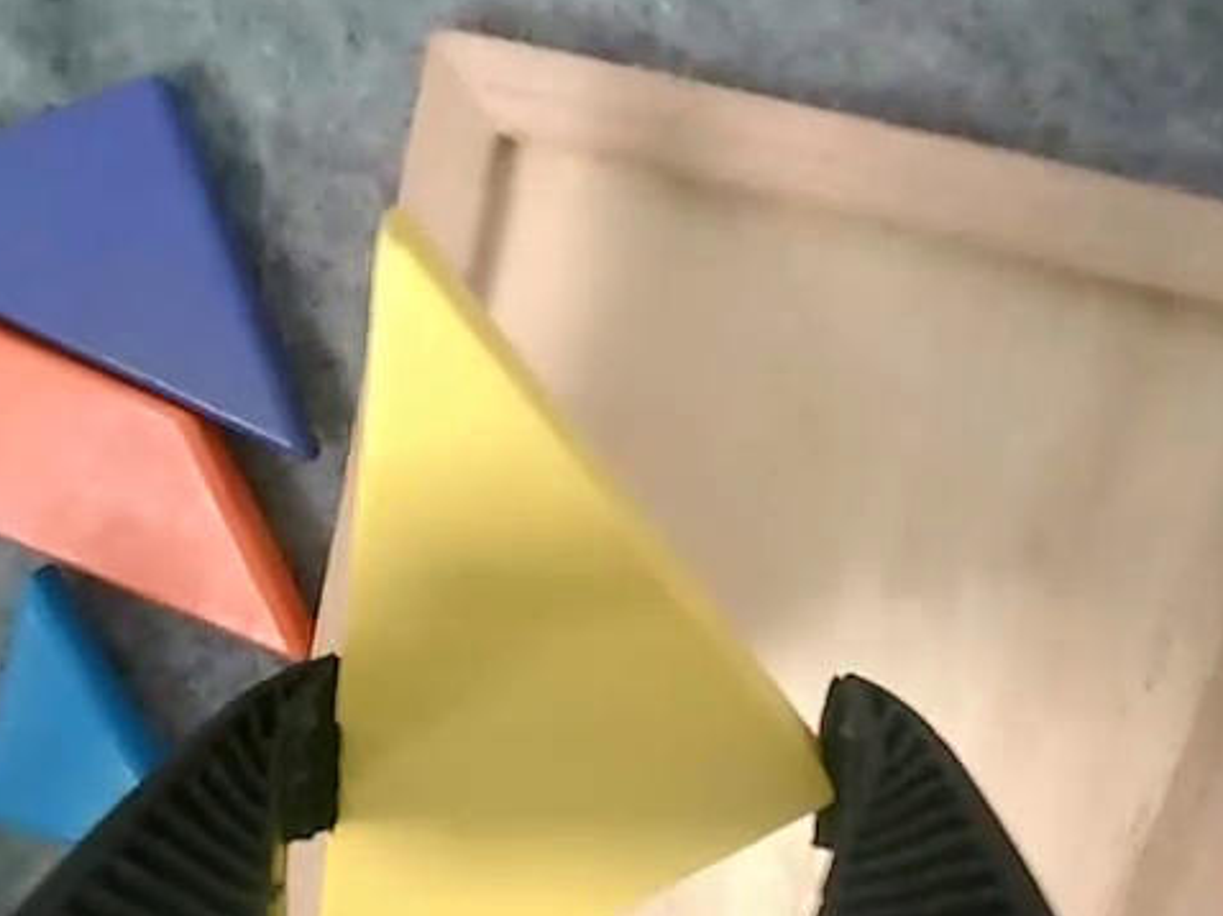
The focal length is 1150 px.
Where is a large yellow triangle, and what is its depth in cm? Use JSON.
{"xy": [512, 674], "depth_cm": 11.1}
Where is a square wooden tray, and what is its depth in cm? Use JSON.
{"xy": [922, 492], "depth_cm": 14.3}
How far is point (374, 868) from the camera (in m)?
0.12
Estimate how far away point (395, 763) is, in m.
0.12
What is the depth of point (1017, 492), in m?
0.14
